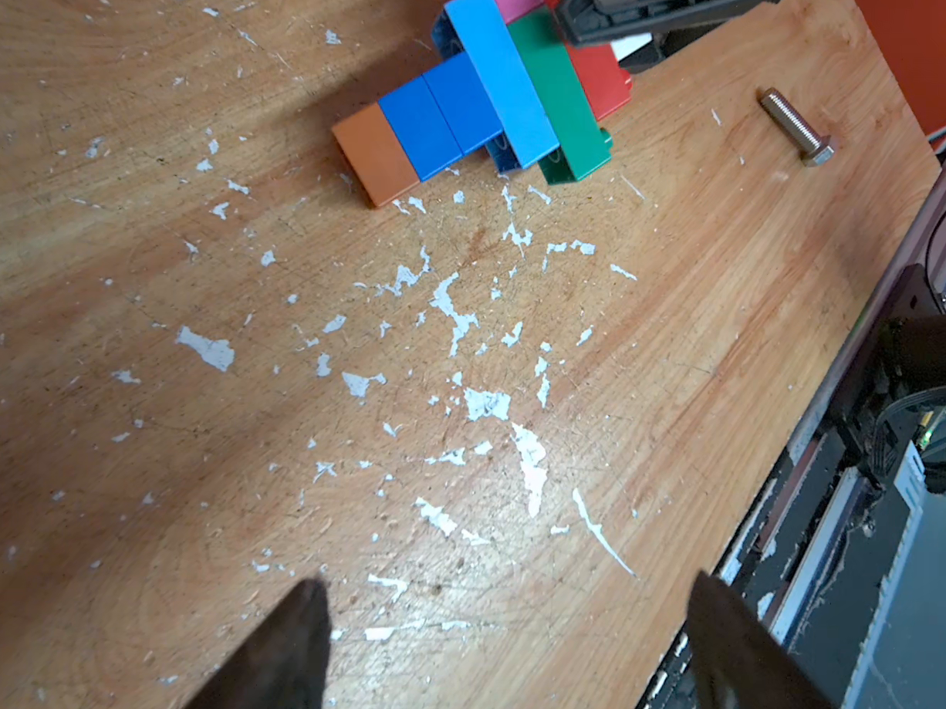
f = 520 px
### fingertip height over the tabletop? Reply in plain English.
To bring its tips level with the tabletop, the hand must descend 11.8 cm.

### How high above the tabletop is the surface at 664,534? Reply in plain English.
Relative to the tabletop, the height of the surface at 664,534 is 0.0 cm.

